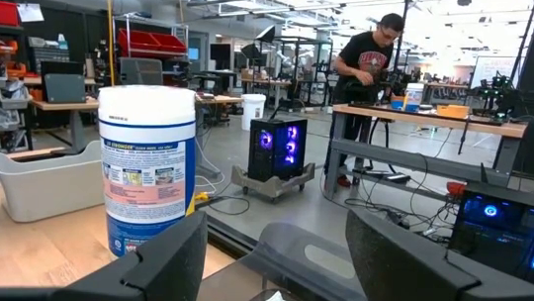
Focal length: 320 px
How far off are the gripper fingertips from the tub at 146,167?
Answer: 26.5 centimeters.
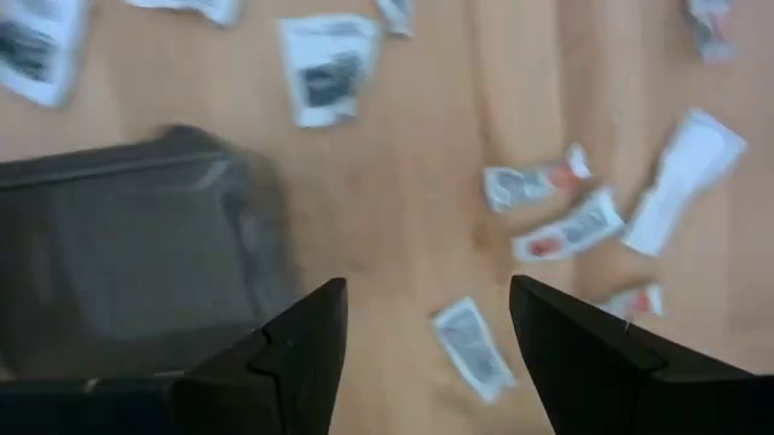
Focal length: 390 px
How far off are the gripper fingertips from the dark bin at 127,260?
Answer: 18.9 centimeters.
